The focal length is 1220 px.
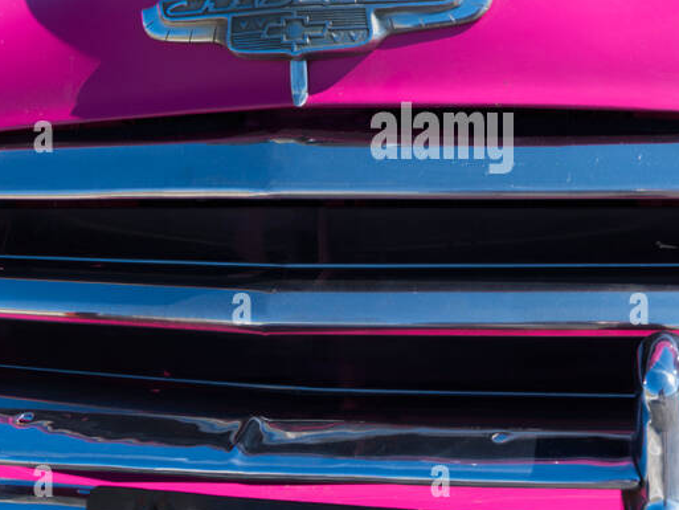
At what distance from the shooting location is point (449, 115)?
1.40 meters

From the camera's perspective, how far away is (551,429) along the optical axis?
1348 mm

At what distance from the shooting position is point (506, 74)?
1.40 m

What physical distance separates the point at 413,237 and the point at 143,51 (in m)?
0.42

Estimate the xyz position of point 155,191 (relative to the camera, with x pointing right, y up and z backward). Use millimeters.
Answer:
(-218, 77, -1475)

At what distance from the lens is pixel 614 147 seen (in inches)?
52.5

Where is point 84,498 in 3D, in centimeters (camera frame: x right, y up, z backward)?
(-28, -27, -140)

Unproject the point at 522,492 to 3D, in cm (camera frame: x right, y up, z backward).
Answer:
(19, -25, -129)

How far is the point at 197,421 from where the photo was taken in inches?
56.7

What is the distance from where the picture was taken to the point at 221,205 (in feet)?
5.25

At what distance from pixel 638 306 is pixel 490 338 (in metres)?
0.24

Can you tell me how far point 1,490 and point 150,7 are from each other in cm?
63

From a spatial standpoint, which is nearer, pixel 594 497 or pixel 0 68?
pixel 594 497

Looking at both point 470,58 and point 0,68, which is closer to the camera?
point 470,58

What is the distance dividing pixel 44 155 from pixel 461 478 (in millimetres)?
682

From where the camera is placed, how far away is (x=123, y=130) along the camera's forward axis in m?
1.58

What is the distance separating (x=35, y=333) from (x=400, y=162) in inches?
25.9

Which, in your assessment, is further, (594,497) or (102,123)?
(102,123)

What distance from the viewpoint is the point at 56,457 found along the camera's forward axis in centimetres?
141

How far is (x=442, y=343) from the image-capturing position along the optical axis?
1.52 metres

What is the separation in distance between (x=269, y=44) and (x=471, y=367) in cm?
47
